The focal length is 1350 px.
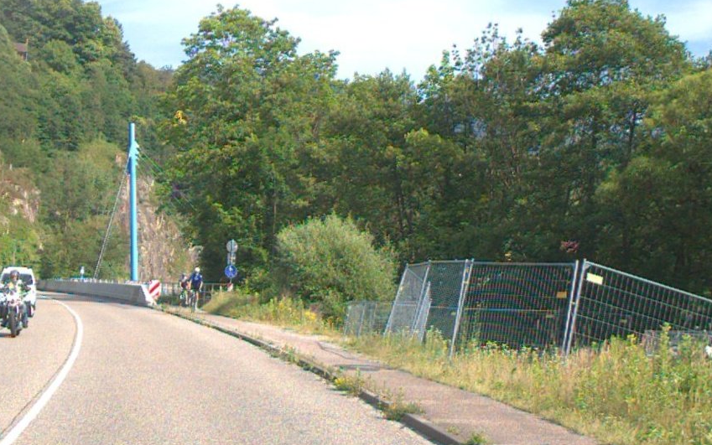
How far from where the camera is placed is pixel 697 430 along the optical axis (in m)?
11.6

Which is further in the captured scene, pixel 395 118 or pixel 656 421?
pixel 395 118

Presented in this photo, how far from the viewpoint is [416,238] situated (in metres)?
63.5

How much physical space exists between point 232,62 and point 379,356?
167ft

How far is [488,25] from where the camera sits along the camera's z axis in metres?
60.0

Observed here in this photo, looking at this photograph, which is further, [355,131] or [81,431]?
[355,131]

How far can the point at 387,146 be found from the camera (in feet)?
232

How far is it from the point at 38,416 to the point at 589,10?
1664 inches

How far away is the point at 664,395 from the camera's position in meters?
14.0

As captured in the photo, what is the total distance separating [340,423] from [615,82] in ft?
124

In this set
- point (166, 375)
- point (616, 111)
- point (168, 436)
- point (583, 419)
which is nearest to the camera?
point (168, 436)

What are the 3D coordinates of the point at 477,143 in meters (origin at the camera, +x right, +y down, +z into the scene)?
(5.89, -3.66, 67.81)

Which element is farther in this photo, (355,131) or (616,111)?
(355,131)

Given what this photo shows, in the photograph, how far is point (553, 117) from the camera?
5288 centimetres

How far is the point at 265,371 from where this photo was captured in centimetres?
2257

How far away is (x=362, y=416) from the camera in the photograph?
51.2 ft

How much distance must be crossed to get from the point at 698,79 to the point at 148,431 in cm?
3645

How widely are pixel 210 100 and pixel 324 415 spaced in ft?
198

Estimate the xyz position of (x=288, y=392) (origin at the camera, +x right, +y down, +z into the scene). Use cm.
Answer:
(-94, 223, 1862)

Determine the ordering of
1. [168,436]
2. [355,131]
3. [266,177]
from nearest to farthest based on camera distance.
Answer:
[168,436] → [355,131] → [266,177]

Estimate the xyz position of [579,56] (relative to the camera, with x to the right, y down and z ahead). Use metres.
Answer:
(8.39, -5.96, 52.83)

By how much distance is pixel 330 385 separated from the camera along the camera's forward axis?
64.3 feet

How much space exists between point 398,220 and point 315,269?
67.0ft
